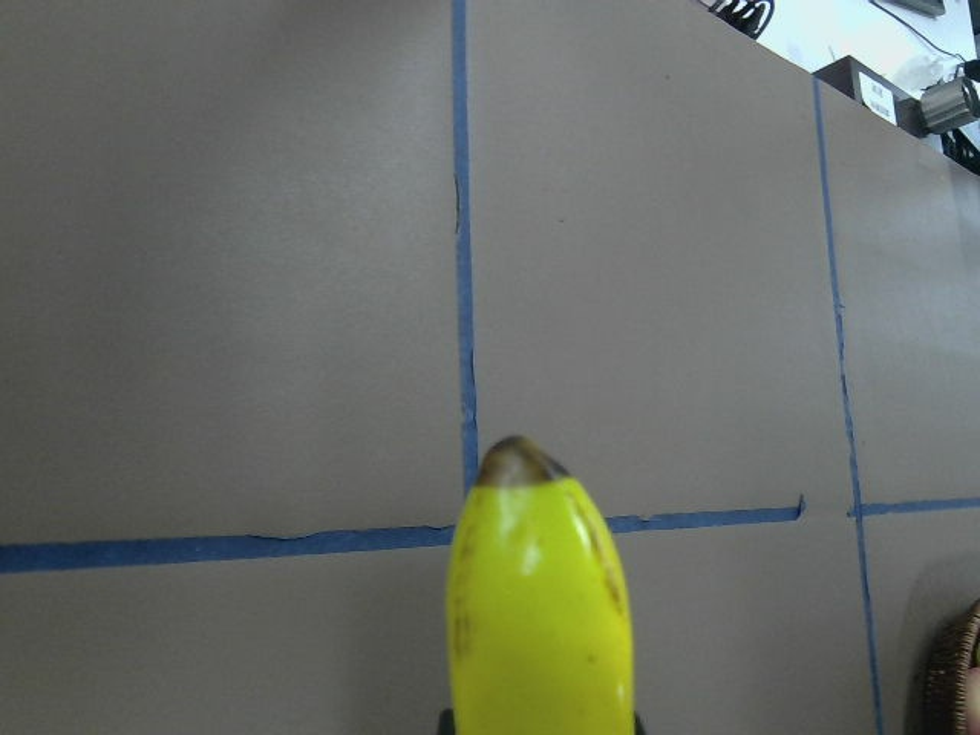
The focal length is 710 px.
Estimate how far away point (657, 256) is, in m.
0.49
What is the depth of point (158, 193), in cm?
30.0
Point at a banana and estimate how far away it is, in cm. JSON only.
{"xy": [539, 628], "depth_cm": 14.1}
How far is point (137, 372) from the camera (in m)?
0.29
